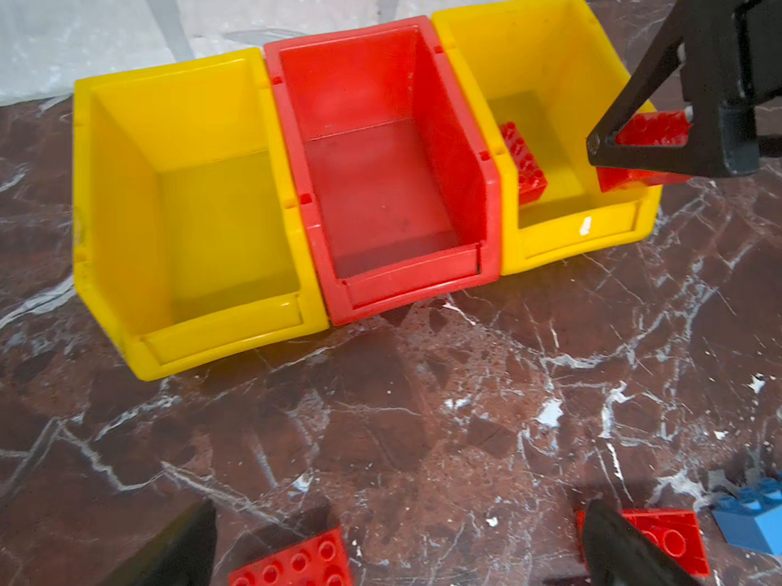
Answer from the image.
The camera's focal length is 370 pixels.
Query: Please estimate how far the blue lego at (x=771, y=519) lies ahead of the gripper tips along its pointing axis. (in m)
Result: about 0.078 m
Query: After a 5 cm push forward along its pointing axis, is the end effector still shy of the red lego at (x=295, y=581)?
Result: yes
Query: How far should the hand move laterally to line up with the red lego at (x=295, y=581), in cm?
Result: 5.6 cm to the left
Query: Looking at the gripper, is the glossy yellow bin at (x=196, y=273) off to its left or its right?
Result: left
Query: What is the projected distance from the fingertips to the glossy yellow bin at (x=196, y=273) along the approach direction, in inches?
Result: about 8.0 in
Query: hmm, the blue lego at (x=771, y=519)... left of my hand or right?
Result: right
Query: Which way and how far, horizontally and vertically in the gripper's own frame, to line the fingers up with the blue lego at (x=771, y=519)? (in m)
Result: 0.217 m to the right, 0.109 m down
